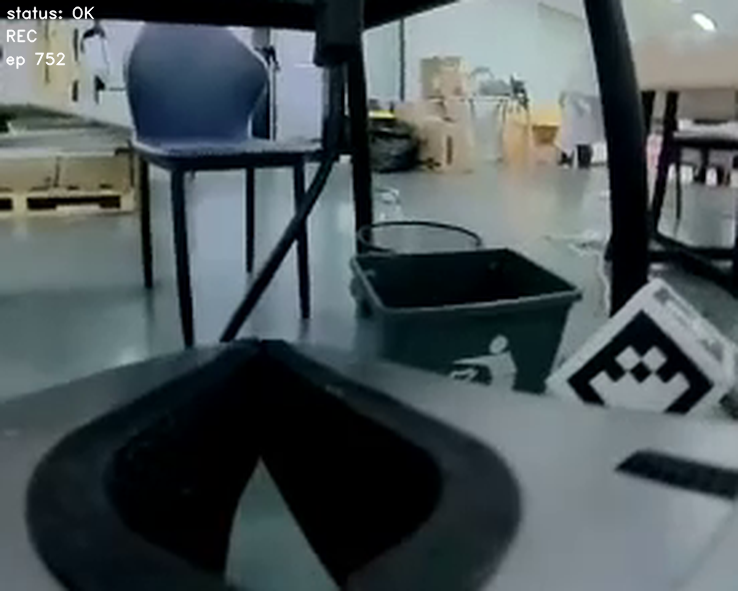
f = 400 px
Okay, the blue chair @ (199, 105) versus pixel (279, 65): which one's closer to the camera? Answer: Of the blue chair @ (199, 105) and pixel (279, 65), the shallower in depth is the blue chair @ (199, 105).
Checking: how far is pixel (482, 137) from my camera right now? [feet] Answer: The camera is separated from pixel (482, 137) by 13.6 ft.
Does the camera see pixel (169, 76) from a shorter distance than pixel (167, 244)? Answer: Yep.
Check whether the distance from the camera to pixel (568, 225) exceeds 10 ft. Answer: Nope.
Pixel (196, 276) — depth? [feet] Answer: Pixel (196, 276) has a depth from the camera of 3.9 ft.
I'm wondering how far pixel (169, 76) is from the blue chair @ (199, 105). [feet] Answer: Straight-line distance, the blue chair @ (199, 105) to pixel (169, 76): 0.4 ft.
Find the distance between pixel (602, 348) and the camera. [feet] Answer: The camera is separated from pixel (602, 348) by 0.7 ft.
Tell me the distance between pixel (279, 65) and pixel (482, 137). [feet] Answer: Pixel (279, 65) and pixel (482, 137) sit about 7.4 ft from each other.
